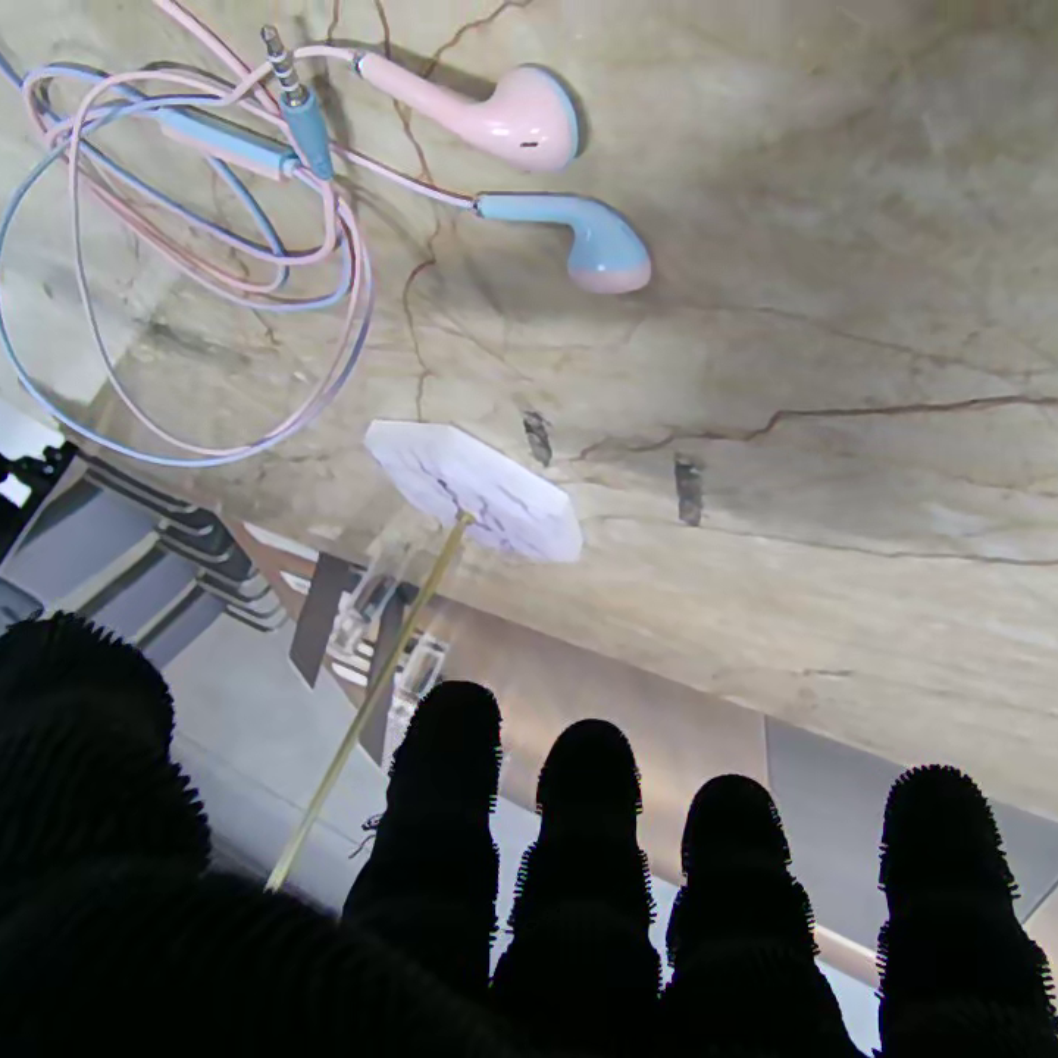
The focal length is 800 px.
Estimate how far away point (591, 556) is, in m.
0.369
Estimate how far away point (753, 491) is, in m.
0.232
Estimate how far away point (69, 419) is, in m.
0.632
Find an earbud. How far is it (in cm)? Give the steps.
Pixel: (610, 262)
Edges: (520, 194), (646, 283)
Size in the image = sqrt((646 - 520)**2 + (283 - 194)**2) = 154 px
Actual size ~ 3.0 cm
Distance = focal length * actual size / size in the image = 800 * 3.0 / 154 = 15.6 cm
